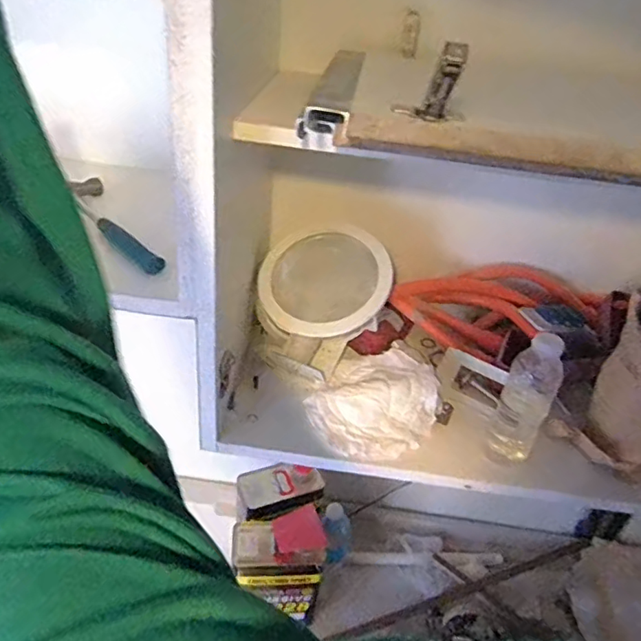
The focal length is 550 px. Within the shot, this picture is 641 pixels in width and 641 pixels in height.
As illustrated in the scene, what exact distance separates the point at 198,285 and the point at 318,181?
396 millimetres

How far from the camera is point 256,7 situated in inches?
28.71

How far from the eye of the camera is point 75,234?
24.2 cm

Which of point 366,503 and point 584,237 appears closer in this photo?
point 584,237

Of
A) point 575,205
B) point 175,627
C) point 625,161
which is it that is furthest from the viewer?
point 575,205

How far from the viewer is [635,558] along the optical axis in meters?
1.212

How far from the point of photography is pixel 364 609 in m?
1.153

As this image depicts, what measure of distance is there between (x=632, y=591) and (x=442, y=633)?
443 millimetres

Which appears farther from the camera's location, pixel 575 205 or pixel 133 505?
pixel 575 205

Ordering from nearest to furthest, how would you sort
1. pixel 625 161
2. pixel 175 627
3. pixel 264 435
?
pixel 175 627 → pixel 625 161 → pixel 264 435

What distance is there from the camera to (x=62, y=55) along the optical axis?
822 mm

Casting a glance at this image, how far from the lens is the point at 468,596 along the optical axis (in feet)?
3.812

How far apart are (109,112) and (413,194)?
0.505 meters

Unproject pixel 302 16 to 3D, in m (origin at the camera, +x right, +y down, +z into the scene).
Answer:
(-0.024, -0.404, 0.734)

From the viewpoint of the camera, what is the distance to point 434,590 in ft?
3.873

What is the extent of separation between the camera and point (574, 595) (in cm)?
120.3

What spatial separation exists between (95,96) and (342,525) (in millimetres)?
872

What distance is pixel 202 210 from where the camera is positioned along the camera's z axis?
51.3cm

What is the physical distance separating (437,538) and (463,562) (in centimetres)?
7.3

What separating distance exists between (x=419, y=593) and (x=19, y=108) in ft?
3.975

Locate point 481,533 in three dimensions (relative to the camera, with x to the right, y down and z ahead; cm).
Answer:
(37.7, 50.0, 129.1)

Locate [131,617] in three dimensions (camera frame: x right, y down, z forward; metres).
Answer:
(-0.049, 0.077, 0.142)

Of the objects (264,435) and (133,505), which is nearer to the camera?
(133,505)
